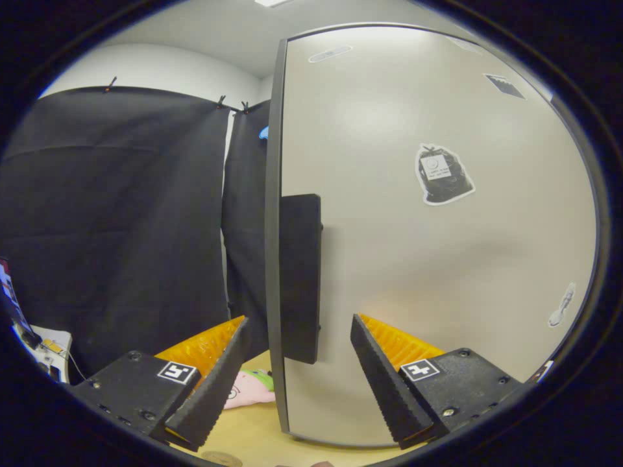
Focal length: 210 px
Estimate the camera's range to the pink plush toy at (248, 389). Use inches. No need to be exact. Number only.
15
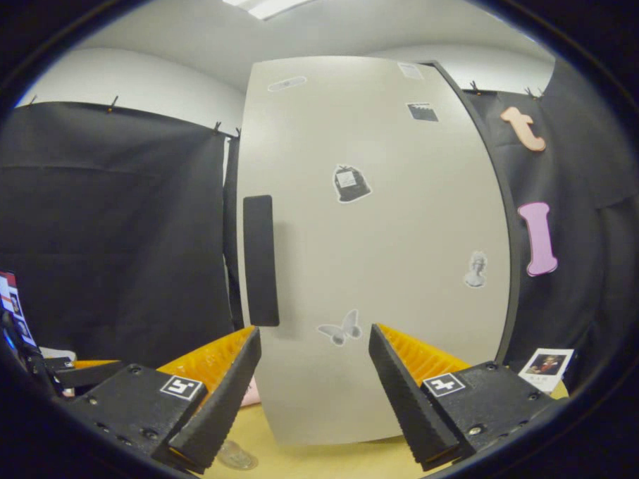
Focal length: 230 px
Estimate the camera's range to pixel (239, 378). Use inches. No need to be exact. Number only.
4
